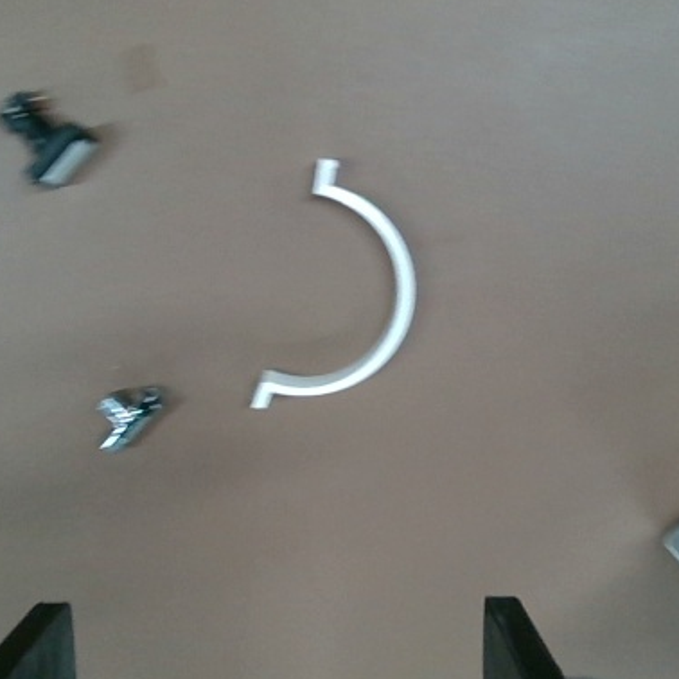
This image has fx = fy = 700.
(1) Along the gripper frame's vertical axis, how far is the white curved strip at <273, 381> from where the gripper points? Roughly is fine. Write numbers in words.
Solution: Up: six millimetres.
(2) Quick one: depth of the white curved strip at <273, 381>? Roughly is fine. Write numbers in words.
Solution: Five hundred forty-two millimetres.
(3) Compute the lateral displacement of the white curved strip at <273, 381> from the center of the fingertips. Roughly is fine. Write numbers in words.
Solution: Left: thirty millimetres.
